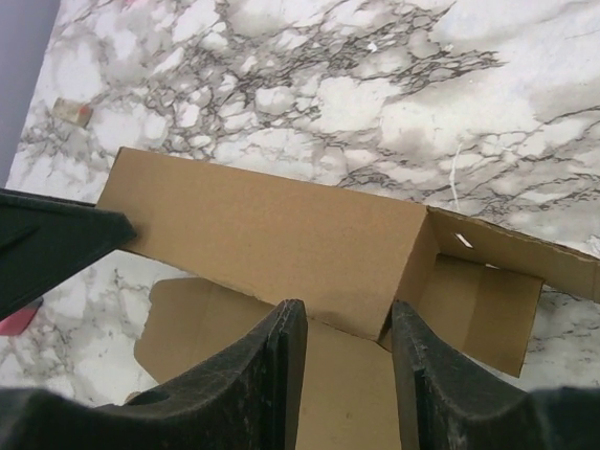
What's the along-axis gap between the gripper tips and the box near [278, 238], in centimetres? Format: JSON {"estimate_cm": 3.4}
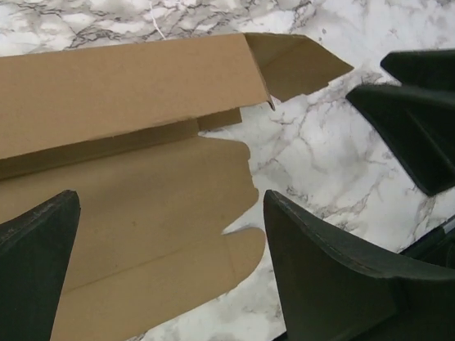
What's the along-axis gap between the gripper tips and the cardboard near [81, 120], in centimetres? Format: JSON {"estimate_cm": 4.6}
